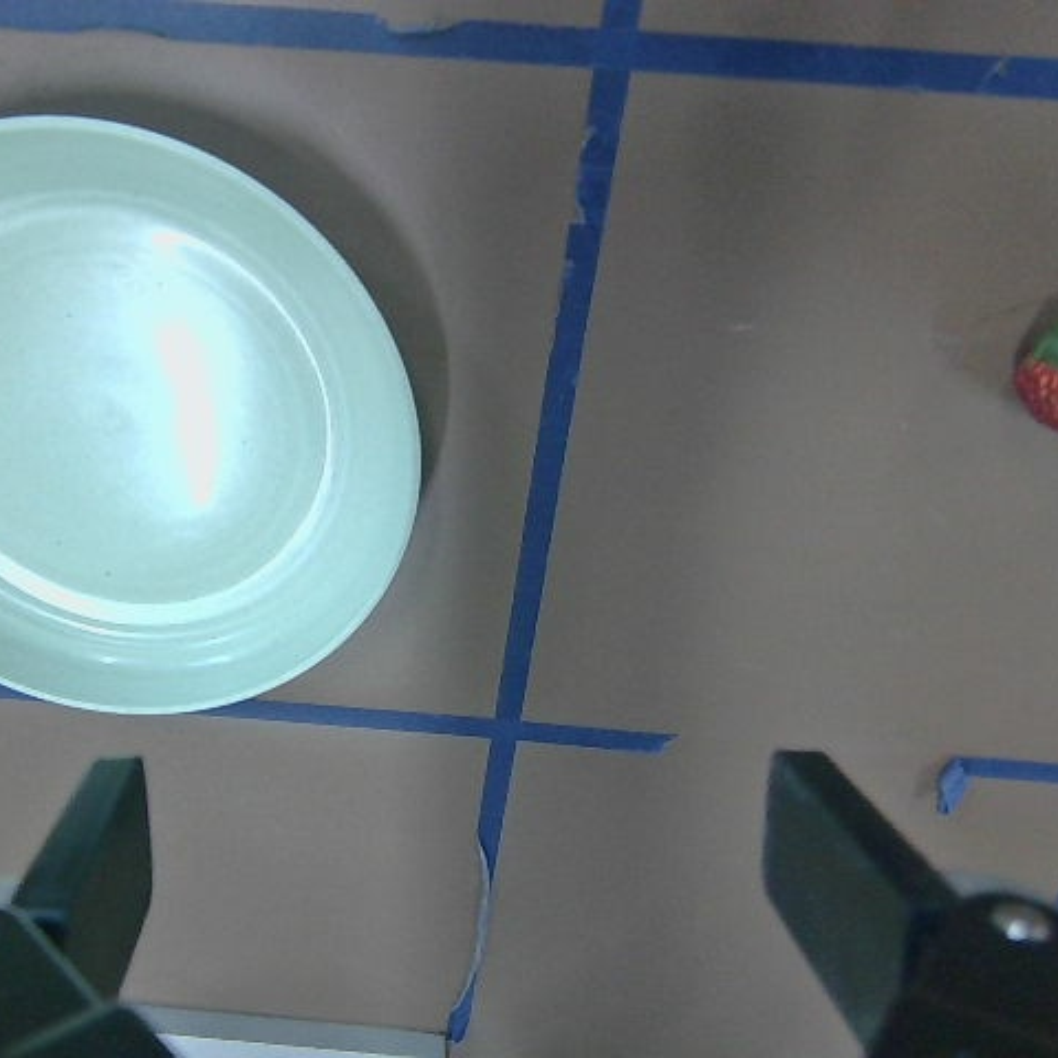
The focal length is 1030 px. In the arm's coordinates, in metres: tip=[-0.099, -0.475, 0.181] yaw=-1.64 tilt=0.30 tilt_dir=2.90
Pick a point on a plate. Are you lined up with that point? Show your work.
Plate: at (95, 417)
Where the gripper would land: (459, 371)
Offset right in the image ≈ -0.114 m
Offset up in the image ≈ -0.014 m
Image right, in the arm's axes = (cos(yaw), sin(yaw)) = (cos(-1.64), sin(-1.64)) = (-0.069, -0.998)
Image up, in the arm's axes = (-sin(yaw), cos(yaw)) = (0.998, -0.069)
Move = offset right · image right + offset up · image up = -0.114 · (-0.069, -0.998) + (-0.014) · (0.998, -0.069) = (-0.006, 0.115) m
New position = tip + move = (-0.099, -0.475) + (-0.006, 0.115) = (-0.105, -0.360) m
Distance to move = √((-0.006)² + 0.115²) = 0.115 m
Lined up (within 0.02 m)? 0.115 ≥ 0.02, so no
